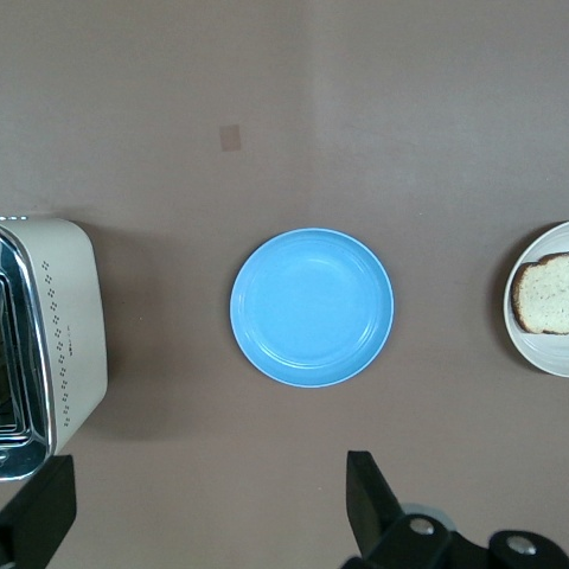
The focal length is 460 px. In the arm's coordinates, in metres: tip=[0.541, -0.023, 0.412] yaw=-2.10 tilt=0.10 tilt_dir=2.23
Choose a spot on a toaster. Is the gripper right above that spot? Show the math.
Toaster: at (14, 285)
Where the gripper would land: (246, 281)
Offset right in the image ≈ -0.198 m
Offset up in the image ≈ 0.026 m
Image right, in the arm's axes = (cos(yaw), sin(yaw)) = (cos(-2.10), sin(-2.10)) = (-0.505, -0.863)
Image up, in the arm's axes = (-sin(yaw), cos(yaw)) = (0.863, -0.505)
Move = offset right · image right + offset up · image up = -0.198 · (-0.505, -0.863) + 0.026 · (0.863, -0.505) = (0.122, 0.158) m
Goal = tip + move = (0.541, -0.023) + (0.122, 0.158) = (0.663, 0.135) m
Distance to move = √(0.122² + 0.158²) = 0.200 m
Lined up (within 0.02 m)? 0.200 ≥ 0.02, so no
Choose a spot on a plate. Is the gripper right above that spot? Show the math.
Plate: at (312, 308)
Where the gripper would land: (246, 281)
Offset right in the image ≈ 0.081 m
Offset up in the image ≈ -0.037 m
Image right, in the arm's axes = (cos(yaw), sin(yaw)) = (cos(-2.10), sin(-2.10)) = (-0.505, -0.863)
Image up, in the arm's axes = (-sin(yaw), cos(yaw)) = (0.863, -0.505)
Move = offset right · image right + offset up · image up = 0.081 · (-0.505, -0.863) + (-0.037) · (0.863, -0.505) = (-0.073, -0.051) m
Goal = tip + move = (0.541, -0.023) + (-0.073, -0.051) = (0.468, -0.074) m
Distance to move = √((-0.073)² + (-0.051)²) = 0.089 m
Lined up (within 0.02 m)? 0.089 ≥ 0.02, so no
